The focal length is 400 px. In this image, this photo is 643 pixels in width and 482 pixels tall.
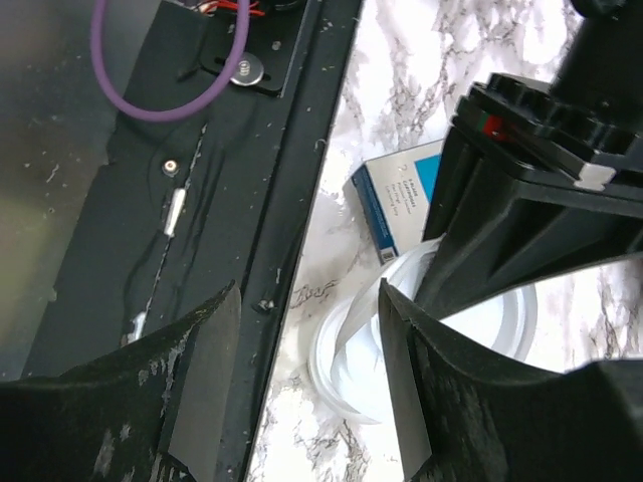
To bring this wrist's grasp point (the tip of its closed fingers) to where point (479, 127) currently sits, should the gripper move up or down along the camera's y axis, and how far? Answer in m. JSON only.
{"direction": "up", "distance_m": 0.062}

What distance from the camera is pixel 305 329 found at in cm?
30.5

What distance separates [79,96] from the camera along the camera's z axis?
288 millimetres

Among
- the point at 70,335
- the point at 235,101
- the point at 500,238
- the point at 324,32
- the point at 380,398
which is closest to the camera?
the point at 500,238

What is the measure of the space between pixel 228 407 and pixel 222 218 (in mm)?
140

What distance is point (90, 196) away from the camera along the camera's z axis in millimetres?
280

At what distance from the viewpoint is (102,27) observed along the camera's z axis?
0.985ft

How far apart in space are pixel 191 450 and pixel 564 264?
146 mm

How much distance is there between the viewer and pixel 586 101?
0.410 feet

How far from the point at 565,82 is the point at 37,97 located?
329 millimetres

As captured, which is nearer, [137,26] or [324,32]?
[137,26]

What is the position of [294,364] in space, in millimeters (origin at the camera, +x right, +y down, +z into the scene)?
(-22, 92, 299)

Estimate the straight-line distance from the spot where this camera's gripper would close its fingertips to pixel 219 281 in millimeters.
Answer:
164

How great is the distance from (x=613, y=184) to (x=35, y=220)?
324 millimetres

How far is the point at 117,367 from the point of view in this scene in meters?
0.076

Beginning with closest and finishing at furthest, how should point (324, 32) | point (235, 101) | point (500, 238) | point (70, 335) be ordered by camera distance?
point (500, 238) < point (70, 335) < point (235, 101) < point (324, 32)

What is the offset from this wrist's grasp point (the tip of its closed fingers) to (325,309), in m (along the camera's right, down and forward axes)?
(0.007, 0.033, 0.161)

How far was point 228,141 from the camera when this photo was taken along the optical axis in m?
0.312

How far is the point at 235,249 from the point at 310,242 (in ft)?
0.194

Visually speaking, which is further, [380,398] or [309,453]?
[309,453]

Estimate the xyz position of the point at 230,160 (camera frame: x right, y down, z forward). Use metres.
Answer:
(-0.074, -0.065, 0.311)

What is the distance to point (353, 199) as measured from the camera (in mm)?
330

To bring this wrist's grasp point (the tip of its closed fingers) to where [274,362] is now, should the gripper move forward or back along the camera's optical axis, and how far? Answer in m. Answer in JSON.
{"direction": "forward", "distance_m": 0.147}

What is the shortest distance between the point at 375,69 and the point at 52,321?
32.4 centimetres

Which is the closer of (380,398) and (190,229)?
(380,398)

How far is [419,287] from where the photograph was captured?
6.68 inches

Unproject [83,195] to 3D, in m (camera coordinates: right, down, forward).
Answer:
(-0.171, -0.034, 0.279)
